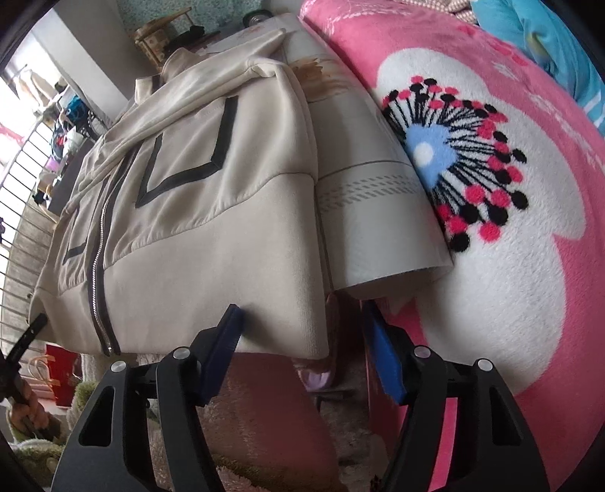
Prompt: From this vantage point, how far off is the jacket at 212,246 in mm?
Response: 140 millimeters

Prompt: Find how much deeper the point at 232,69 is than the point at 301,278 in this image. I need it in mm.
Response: 101 millimeters

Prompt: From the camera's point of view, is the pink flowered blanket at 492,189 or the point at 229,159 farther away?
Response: the point at 229,159

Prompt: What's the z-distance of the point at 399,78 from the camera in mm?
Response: 133 millimeters

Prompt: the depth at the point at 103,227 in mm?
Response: 197 millimeters

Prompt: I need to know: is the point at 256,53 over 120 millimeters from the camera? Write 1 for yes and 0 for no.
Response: 1

